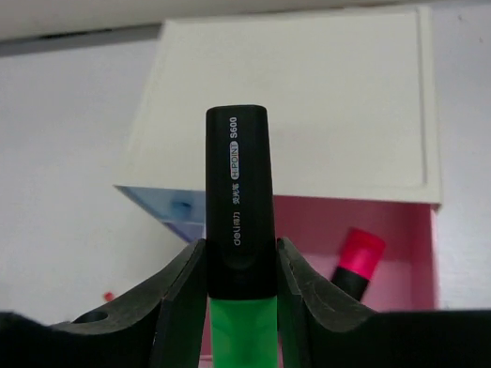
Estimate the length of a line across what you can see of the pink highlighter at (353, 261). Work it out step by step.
Physical size ≈ 2.7 cm
Edges: (340, 255), (374, 271)
Size in pixels = sqrt((374 - 340)^2 + (271 - 255)^2) = 38 px
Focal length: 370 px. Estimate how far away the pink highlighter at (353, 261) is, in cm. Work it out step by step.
Distance = focal length * physical size / size in pixels = 370 * 2.7 / 38 = 26.3 cm
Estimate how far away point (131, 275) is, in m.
0.418
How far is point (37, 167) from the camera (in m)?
0.510
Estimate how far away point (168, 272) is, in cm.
10.5
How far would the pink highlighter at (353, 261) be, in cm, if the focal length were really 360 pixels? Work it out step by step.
Distance = focal length * physical size / size in pixels = 360 * 2.7 / 38 = 25.6 cm
